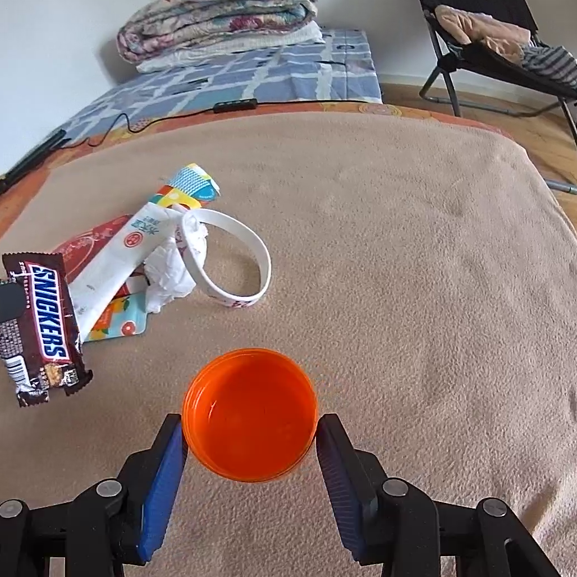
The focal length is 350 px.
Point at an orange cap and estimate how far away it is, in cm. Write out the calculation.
Pixel: (248, 410)
Opposite edges: (182, 415), (317, 415)
Apparent size = 317 − 182 = 135 px
True size ≈ 4.4 cm
Distance from the camera = focal length × true size / apparent size = 350 × 4.4 / 135 = 11.4 cm
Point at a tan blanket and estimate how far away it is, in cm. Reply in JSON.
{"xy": [435, 293], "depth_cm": 19.2}
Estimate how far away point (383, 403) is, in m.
0.163
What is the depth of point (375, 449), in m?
0.151
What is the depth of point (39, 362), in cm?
15.5
